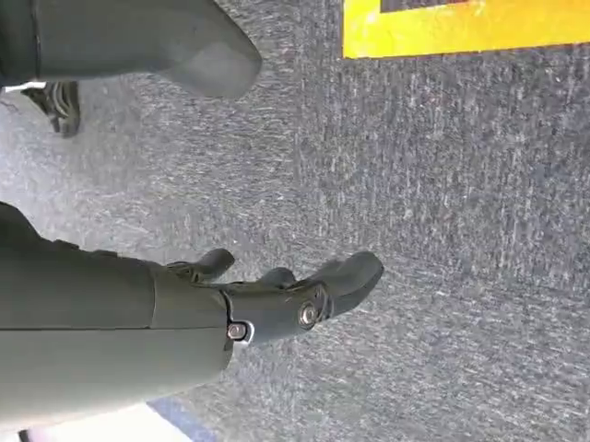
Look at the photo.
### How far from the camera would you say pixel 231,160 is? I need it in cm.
Approximately 106.0 centimeters.

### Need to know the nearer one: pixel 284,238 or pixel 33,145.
Pixel 284,238 is nearer.

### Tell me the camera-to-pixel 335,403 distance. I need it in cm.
Depth: 118.6 centimeters.

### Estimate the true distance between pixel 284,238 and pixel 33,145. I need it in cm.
I'd say 130.5 centimeters.

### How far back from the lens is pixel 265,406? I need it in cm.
Close to 136.6 centimeters.

